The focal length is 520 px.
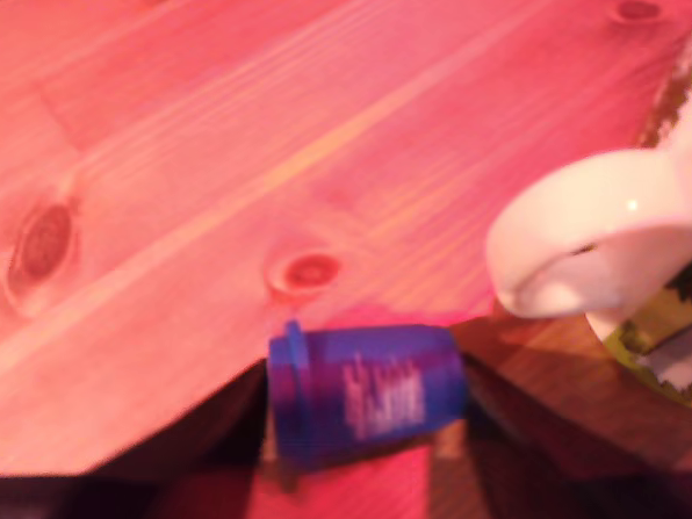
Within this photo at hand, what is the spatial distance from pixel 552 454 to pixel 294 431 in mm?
48

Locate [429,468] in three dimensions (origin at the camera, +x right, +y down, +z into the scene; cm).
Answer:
(2.1, 5.3, 13.3)

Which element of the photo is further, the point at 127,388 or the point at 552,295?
the point at 127,388

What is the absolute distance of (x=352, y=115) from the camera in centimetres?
18.1

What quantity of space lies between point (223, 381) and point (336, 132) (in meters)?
0.089

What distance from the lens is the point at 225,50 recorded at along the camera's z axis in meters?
0.196

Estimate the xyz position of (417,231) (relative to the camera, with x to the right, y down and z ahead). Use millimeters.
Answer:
(22, -9, 161)

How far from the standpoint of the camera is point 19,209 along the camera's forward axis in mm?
170

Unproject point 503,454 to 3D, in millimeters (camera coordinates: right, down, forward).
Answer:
(29, 36, 97)

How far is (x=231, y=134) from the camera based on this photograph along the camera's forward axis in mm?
180

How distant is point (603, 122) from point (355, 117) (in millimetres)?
82

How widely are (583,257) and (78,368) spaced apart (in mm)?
137

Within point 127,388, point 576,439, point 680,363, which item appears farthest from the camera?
point 127,388

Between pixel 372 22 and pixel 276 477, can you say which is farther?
pixel 372 22

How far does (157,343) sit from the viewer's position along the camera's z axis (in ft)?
0.490

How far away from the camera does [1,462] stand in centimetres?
13.7

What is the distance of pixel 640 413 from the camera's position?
136mm

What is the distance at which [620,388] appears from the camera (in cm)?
13.9

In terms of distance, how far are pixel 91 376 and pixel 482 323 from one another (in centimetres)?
11.0

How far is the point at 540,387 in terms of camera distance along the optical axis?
0.140 metres

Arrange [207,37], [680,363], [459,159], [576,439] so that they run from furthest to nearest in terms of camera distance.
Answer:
[207,37], [459,159], [680,363], [576,439]
